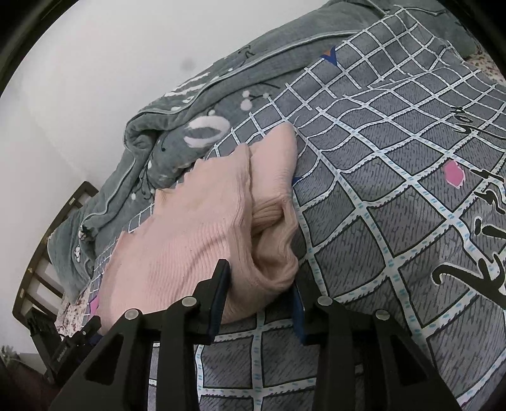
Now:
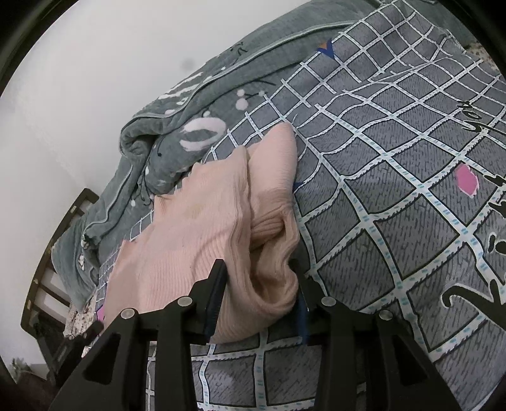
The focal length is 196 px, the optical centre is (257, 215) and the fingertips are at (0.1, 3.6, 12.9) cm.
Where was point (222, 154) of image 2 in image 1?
[224, 151]
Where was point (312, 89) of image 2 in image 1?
[314, 93]
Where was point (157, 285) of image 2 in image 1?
[156, 275]
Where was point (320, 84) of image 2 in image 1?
[322, 89]
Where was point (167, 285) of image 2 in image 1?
[166, 274]
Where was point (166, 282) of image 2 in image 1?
[165, 271]
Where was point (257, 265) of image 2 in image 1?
[257, 249]
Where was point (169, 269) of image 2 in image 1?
[168, 259]
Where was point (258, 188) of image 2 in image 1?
[260, 181]
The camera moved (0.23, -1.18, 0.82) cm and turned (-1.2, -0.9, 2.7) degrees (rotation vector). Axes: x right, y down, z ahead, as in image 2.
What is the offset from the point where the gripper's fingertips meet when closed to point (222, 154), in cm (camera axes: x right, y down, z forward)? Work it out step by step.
Match in image 1: (224, 151)
Lens distortion: small
With the camera's turn undone = (224, 151) rotated by (1.2, 0.9, -2.7) degrees = (224, 148)
Parallax in y = 148 - 154 = -6 px, too small to triangulate
Depth ≈ 30.0 cm
Right of the camera ≈ -5.6 cm
Down from the camera ≈ -9.8 cm
From the fingertips = (right, down, depth) - fingertips = (-5.6, -9.8, 30.0) - (0.1, 3.6, 12.9) = (-5.7, -13.4, 17.1) cm
If I closed now, would that point be between the fingertips? no
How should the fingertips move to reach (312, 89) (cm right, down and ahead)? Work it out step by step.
Match in image 1: (314, 93)
Lens distortion: too large to triangulate
Depth ≈ 23.0 cm
Right of the camera ≈ 7.9 cm
Down from the camera ≈ -18.1 cm
From the fingertips = (right, down, depth) - fingertips = (7.9, -18.1, 23.0) - (0.1, 3.6, 12.9) = (7.8, -21.7, 10.1) cm
If I closed now, would that point be between the fingertips? no
